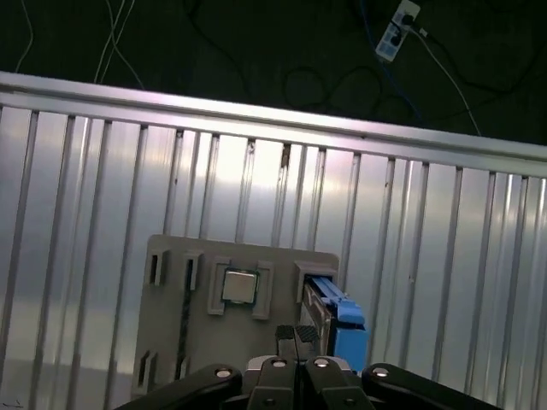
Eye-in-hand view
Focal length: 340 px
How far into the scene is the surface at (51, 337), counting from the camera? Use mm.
363 mm.

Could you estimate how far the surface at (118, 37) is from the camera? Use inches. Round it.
48 in.

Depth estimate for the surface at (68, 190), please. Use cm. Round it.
37 cm.

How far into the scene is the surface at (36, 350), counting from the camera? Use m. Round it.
0.36 m.

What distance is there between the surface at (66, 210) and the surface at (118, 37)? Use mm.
1097 mm.

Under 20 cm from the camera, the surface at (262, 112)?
No.

